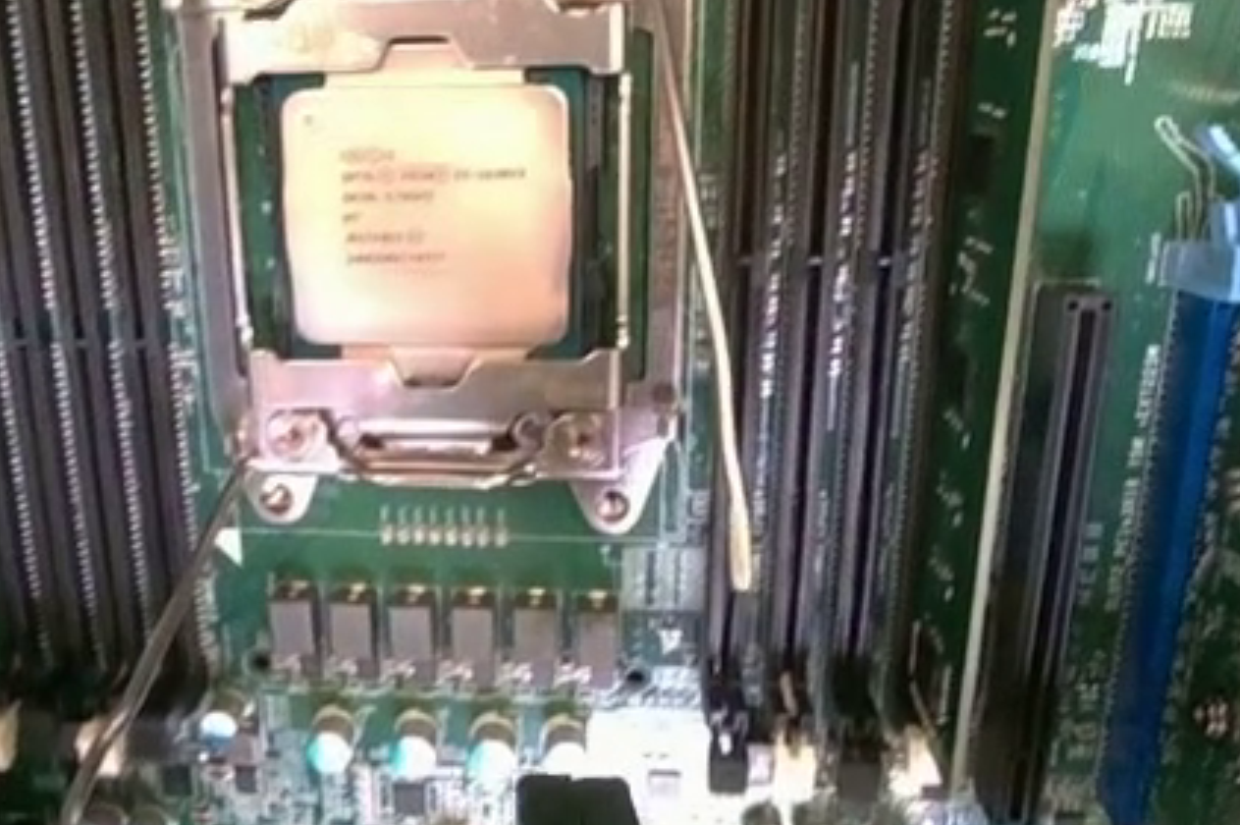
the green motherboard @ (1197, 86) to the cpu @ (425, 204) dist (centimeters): 11.2
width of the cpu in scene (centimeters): 4.4
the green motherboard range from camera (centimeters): 16.5
